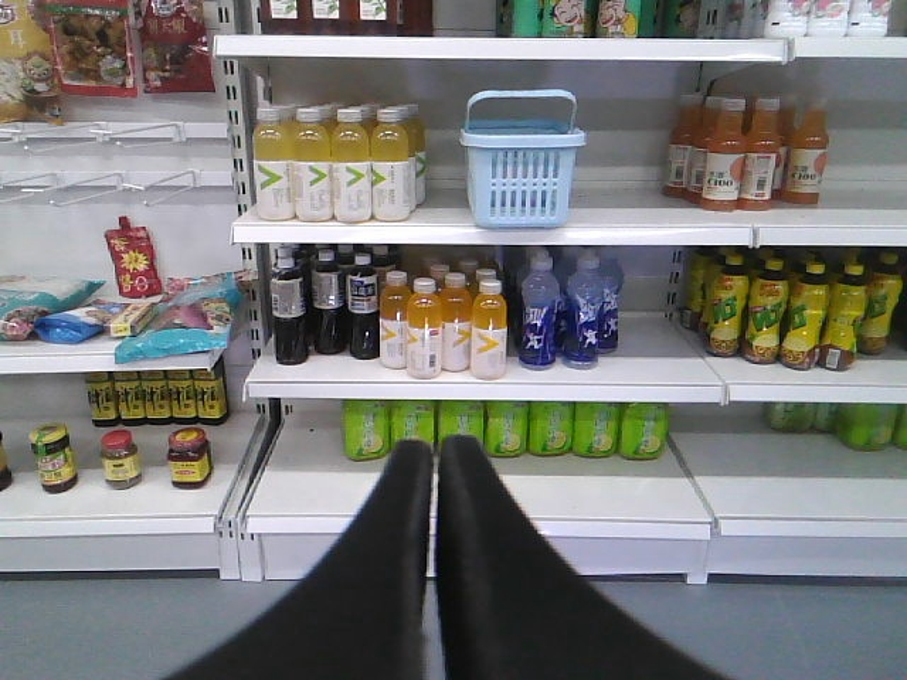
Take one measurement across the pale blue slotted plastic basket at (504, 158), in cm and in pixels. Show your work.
Physical span ≈ 17.1 cm
Opposite edges: (466, 158), (574, 158)
Span in pixels = 574 − 466 = 108 px
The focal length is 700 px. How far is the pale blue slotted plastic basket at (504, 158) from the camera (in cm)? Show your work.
Depth = focal length × physical span / span in pixels = 700 × 17.1 / 108 = 110.8 cm
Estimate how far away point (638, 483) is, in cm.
144.1
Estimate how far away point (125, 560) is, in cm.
136.6
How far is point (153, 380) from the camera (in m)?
1.595
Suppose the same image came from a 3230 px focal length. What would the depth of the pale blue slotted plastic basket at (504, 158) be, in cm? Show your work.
Depth = focal length × physical span / span in pixels = 3230 × 17.1 / 108 = 511.4 cm
